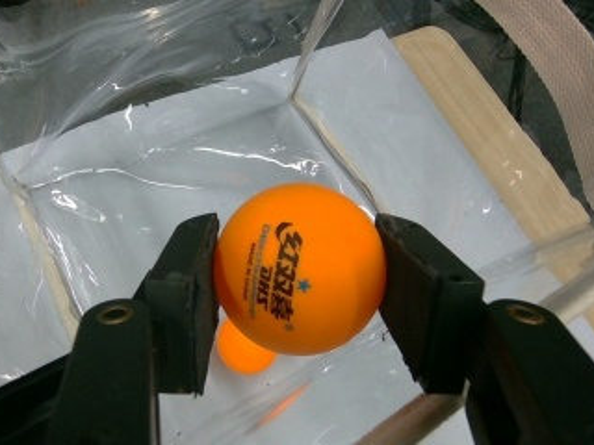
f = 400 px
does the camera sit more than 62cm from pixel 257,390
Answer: no
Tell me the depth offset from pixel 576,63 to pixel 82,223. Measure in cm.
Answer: 7.6cm
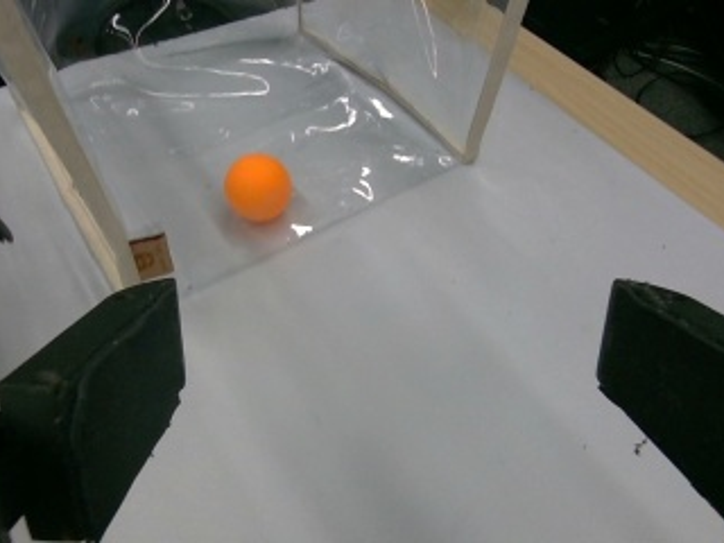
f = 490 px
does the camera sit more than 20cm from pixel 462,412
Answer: yes
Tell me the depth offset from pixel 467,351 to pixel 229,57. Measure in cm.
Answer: 12.7cm
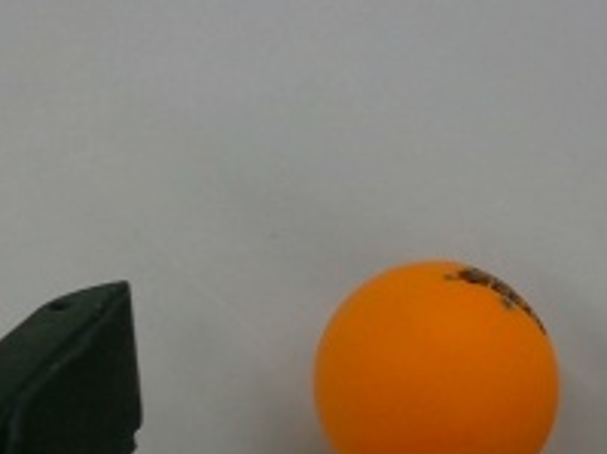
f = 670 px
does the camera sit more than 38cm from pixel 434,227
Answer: no
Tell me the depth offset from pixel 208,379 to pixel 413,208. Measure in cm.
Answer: 2.1cm
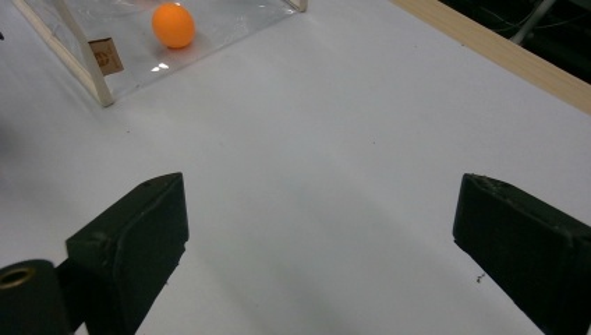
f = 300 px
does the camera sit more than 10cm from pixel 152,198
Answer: no
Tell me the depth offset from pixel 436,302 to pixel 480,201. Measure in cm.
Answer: -12.6cm
